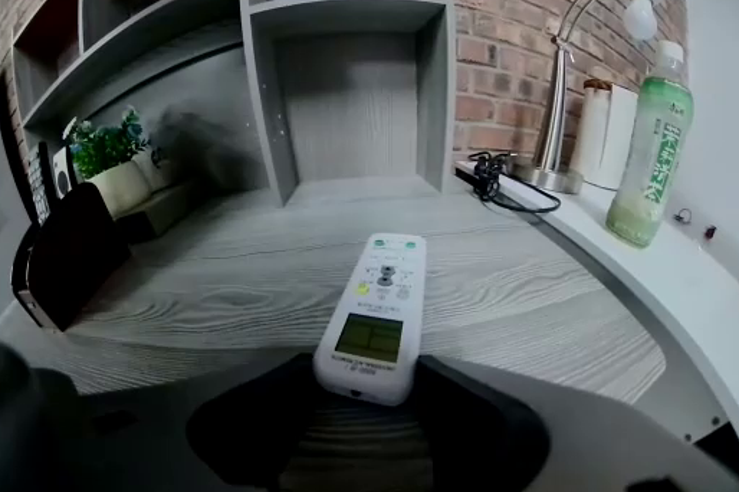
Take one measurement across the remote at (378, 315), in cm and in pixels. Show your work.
Actual size ≈ 5.2 cm
Edge pixels: (337, 307), (421, 325)
Size in pixels = √((421 − 337)² + (325 − 307)²) = 86 px
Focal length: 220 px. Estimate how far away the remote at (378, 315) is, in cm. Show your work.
Distance = focal length × actual size ÷ size in pixels = 220 × 5.2 ÷ 86 = 13.3 cm
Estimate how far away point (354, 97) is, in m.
0.35
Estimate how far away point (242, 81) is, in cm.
30.4
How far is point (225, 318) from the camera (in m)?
0.14
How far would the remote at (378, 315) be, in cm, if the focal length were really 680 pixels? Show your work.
Distance = focal length × actual size ÷ size in pixels = 680 × 5.2 ÷ 86 = 41.1 cm
